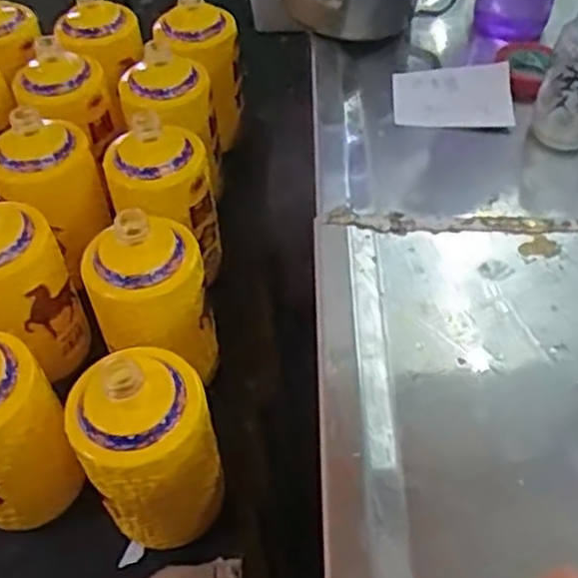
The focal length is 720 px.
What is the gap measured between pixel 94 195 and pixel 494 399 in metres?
0.425

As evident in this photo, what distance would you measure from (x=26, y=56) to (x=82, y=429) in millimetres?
460

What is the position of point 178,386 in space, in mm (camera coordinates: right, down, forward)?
(-71, 62, 465)

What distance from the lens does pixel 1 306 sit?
561 millimetres

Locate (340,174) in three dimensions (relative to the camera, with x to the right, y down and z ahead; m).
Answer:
(0.053, -0.117, 0.735)

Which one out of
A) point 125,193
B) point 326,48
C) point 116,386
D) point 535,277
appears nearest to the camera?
point 116,386

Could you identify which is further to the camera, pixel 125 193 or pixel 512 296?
pixel 125 193

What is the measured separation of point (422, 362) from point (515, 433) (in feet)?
0.226

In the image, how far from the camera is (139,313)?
21.06 inches

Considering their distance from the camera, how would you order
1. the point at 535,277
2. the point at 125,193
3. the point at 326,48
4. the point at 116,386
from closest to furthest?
the point at 116,386, the point at 535,277, the point at 125,193, the point at 326,48

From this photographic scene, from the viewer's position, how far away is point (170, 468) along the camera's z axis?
458mm

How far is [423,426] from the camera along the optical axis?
0.428m

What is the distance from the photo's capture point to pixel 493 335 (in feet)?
1.544

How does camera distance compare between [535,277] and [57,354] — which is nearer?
[535,277]

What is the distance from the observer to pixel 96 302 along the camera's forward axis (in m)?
0.543

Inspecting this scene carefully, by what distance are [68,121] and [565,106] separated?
447 mm

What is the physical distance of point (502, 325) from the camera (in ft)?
1.557

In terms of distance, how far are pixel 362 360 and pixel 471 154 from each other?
0.282 m

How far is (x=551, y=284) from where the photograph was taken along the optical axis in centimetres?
50.0

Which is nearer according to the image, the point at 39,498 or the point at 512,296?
the point at 512,296

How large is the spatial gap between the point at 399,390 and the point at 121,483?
7.27 inches

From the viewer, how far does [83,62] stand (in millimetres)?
712

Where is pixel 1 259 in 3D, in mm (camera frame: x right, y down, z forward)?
(-215, -23, 543)
